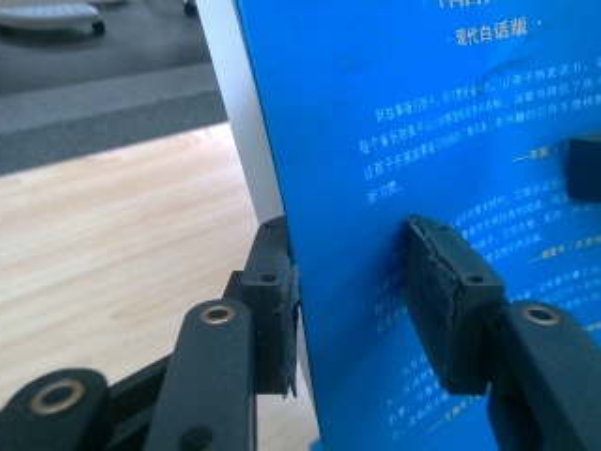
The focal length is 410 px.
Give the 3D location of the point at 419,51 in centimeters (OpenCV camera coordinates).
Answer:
(2.6, -3.7, 8.6)

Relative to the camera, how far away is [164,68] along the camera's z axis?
1.579 meters

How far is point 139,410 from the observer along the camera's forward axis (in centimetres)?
6.4

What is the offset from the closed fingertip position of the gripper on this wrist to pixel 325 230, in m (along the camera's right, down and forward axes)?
(-0.008, -0.005, -0.026)

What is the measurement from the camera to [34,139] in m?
1.232

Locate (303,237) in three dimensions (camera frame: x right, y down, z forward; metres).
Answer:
(0.001, 0.003, 0.084)

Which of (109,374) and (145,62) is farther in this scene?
(145,62)

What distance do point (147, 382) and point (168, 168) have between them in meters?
0.363

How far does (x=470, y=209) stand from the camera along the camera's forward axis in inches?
4.33

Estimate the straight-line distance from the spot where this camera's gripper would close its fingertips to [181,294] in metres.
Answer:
0.233

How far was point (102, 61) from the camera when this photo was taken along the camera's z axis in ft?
5.092

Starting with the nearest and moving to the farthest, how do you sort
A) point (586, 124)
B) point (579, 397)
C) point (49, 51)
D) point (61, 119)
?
point (579, 397)
point (586, 124)
point (61, 119)
point (49, 51)

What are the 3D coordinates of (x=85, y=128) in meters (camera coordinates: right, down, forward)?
(-0.681, -0.307, 1.295)

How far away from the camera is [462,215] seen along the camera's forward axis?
4.28 inches

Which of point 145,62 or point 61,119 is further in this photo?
point 145,62

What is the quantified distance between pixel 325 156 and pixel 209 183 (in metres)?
0.329

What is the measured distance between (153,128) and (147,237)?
1.101 metres

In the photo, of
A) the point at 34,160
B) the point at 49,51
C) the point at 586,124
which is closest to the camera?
the point at 586,124

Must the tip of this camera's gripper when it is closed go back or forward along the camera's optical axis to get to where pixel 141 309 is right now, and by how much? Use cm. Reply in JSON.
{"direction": "forward", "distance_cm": 19.1}

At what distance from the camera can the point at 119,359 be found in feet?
0.909

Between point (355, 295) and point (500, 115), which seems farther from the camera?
point (500, 115)

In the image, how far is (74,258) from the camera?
0.324 m

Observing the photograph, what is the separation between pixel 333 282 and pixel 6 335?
28.5 centimetres

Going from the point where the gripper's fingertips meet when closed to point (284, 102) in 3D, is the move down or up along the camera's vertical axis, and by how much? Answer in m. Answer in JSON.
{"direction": "up", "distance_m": 0.029}

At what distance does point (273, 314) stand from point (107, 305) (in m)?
0.270

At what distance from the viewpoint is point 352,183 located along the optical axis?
87mm

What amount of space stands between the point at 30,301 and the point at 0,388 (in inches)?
2.42
